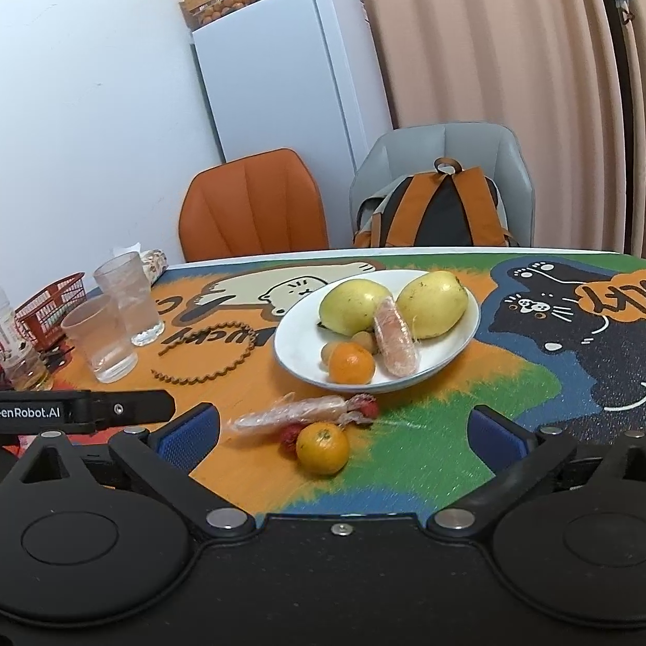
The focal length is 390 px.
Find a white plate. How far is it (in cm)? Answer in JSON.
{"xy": [300, 339], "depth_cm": 41.1}
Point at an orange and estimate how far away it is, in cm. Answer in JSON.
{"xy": [323, 447], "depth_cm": 26.6}
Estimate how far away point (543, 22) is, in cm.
101.3
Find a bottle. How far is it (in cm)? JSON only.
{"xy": [23, 365], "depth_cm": 42.8}
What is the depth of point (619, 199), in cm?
123.3
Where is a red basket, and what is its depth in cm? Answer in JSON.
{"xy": [43, 314], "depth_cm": 58.3}
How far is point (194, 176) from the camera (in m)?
1.216
